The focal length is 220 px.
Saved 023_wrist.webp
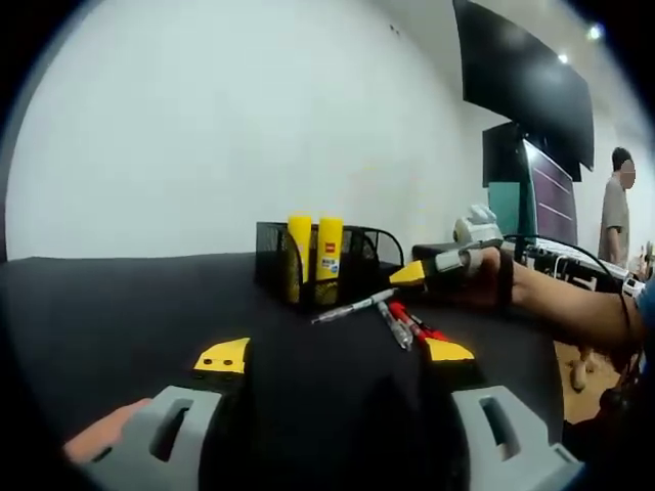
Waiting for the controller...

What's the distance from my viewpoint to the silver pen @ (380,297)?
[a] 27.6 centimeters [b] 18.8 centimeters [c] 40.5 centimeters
a
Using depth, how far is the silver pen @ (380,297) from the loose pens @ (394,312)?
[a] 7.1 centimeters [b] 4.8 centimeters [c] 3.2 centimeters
c
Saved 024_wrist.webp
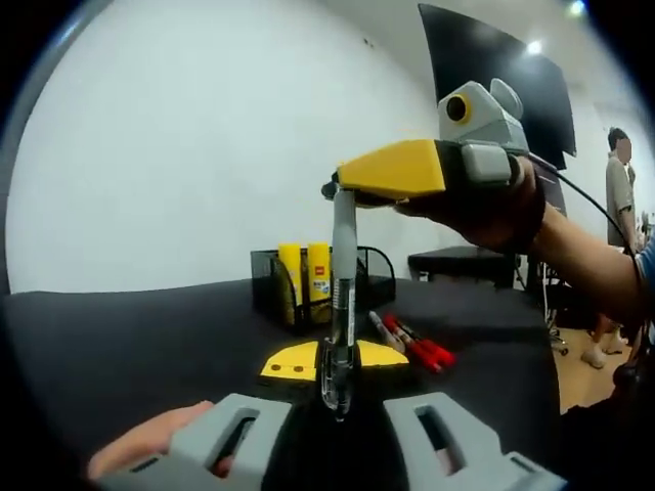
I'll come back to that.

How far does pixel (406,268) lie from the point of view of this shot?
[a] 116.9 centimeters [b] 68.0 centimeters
a
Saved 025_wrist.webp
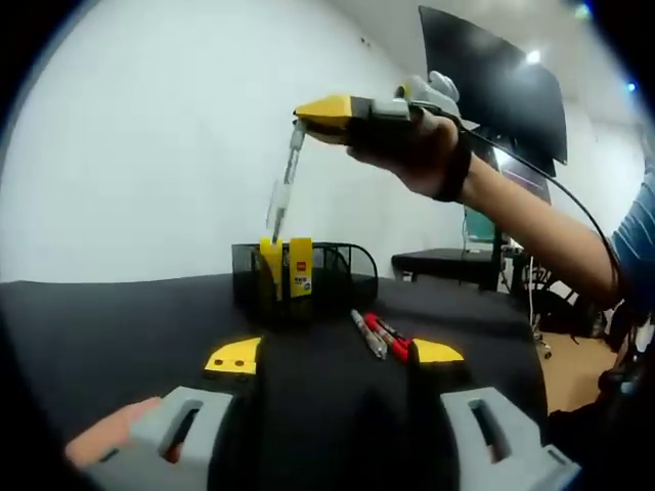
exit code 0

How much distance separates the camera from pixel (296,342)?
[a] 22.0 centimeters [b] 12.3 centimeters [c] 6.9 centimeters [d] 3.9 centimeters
a
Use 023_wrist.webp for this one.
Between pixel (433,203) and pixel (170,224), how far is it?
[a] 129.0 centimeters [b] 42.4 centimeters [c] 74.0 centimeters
a
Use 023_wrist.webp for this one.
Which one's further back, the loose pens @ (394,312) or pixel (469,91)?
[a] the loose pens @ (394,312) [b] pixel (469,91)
b
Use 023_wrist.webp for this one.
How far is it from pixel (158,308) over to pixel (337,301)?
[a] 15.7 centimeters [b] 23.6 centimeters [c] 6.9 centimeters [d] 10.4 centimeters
b
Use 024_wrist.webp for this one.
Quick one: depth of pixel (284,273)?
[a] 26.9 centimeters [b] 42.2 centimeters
a
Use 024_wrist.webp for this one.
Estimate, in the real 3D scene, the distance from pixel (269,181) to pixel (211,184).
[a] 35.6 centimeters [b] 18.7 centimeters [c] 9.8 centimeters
b
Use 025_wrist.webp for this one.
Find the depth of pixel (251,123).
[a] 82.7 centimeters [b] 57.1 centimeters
b
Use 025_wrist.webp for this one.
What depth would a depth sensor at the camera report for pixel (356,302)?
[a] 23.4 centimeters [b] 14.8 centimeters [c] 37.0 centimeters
c
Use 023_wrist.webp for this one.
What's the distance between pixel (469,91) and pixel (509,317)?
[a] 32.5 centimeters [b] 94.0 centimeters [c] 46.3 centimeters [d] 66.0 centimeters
c
